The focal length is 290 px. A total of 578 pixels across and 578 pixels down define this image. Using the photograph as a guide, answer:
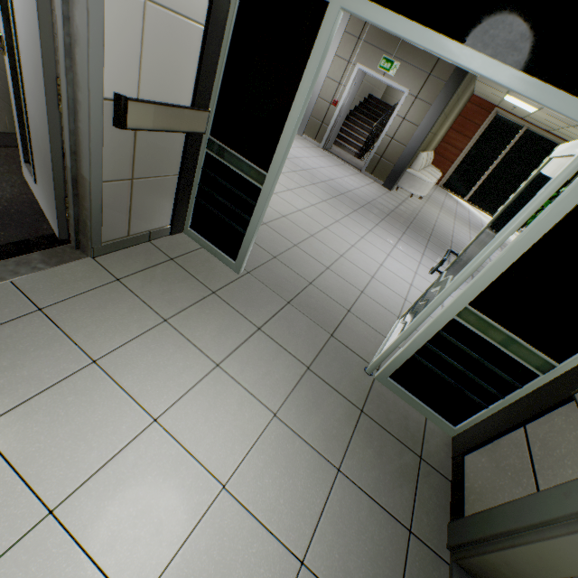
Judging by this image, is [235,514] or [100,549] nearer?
[100,549]

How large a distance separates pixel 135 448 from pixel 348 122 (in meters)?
11.8

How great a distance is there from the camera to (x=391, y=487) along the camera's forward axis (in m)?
1.81

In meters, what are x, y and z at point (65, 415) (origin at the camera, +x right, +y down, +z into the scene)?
(-1.10, 0.62, 1.42)

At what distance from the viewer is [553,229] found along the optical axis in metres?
1.55

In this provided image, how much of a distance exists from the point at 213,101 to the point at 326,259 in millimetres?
2100

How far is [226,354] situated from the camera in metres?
2.05

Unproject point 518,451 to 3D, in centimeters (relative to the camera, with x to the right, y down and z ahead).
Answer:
(136, 96, 171)

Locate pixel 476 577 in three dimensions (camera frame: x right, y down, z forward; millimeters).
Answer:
(1022, 1574, 1576)

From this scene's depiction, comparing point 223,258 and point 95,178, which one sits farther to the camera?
point 223,258

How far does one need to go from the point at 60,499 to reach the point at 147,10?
2396mm

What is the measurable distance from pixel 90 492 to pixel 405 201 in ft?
27.7

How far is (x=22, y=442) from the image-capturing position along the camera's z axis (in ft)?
4.23

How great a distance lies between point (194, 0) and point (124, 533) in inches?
109

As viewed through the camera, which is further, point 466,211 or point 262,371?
point 466,211

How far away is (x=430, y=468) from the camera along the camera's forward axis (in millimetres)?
2027

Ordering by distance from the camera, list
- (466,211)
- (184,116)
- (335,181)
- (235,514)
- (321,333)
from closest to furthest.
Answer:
(235,514) → (184,116) → (321,333) → (335,181) → (466,211)

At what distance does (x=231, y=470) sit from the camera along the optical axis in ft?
5.02

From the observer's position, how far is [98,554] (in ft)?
3.73

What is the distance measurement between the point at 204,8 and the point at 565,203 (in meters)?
2.34

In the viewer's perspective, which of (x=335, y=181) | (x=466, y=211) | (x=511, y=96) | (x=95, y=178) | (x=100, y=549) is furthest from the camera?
(x=466, y=211)

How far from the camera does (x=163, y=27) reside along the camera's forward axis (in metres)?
1.66

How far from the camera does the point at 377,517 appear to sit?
1.65m
